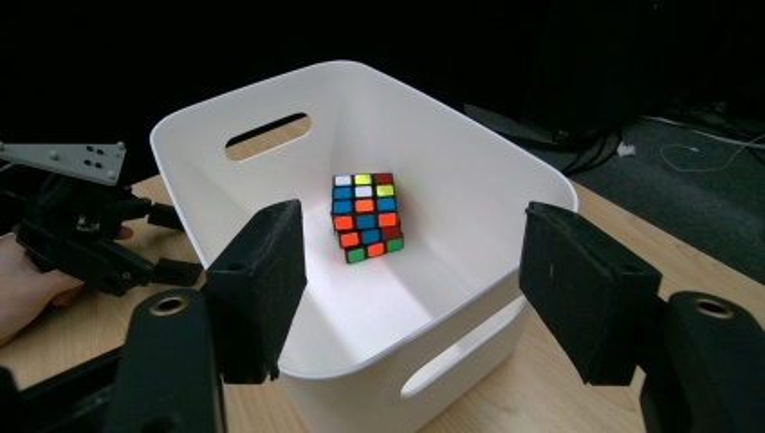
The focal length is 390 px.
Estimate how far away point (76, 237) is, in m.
0.302
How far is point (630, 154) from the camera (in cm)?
143.9
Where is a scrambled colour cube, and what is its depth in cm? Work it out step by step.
Location: (365, 202)
Edges: (358, 174), (372, 257)
Size in the image = √((372 - 358)² + (257 - 174)²) = 84 px
True size ≈ 7.8 cm
Distance = focal length × true size / size in the image = 390 × 7.8 / 84 = 36.2 cm
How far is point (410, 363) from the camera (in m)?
0.166
